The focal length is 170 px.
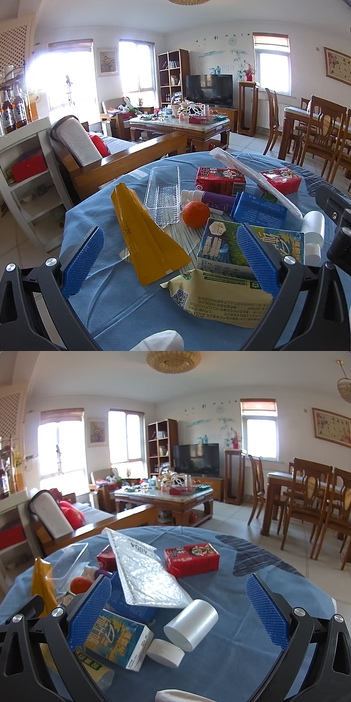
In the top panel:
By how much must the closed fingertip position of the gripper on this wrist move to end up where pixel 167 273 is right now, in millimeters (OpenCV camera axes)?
(-5, 65, 27)

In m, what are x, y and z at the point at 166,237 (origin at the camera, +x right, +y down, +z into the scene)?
(-0.010, 0.071, 0.183)

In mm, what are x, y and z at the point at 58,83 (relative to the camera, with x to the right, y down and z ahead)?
(-2125, -1716, 2152)

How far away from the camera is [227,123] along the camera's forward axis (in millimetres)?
2164

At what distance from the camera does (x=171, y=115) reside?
239.8 centimetres

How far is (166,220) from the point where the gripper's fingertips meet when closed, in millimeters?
111

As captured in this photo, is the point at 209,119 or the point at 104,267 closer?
the point at 104,267

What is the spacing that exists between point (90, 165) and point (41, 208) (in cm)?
49.8

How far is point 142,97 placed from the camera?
3768mm

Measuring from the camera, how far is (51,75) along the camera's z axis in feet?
6.446

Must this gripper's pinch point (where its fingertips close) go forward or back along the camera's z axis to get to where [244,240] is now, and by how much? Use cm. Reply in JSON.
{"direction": "back", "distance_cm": 3.2}

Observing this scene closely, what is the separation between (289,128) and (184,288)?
7.016 feet

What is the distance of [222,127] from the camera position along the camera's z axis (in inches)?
82.53

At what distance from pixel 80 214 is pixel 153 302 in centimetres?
18.3

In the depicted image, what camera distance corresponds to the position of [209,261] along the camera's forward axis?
137 mm

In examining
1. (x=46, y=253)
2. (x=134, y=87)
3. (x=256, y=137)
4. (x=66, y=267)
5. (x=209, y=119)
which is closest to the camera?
(x=66, y=267)

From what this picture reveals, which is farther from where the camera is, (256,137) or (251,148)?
(256,137)

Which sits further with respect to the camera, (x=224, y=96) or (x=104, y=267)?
(x=224, y=96)

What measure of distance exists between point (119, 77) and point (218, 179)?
383.7 cm

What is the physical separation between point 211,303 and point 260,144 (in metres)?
2.939

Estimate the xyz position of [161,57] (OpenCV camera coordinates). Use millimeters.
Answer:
(-359, -3157, 3609)

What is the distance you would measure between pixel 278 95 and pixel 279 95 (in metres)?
0.019

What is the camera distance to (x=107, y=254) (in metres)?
0.180

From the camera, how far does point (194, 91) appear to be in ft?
11.802

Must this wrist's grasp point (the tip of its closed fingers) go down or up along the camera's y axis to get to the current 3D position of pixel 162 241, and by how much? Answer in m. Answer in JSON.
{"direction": "down", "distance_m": 0.035}

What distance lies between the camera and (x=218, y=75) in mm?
3042

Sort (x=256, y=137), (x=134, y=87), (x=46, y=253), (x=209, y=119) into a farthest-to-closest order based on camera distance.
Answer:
(x=134, y=87) > (x=256, y=137) > (x=209, y=119) > (x=46, y=253)
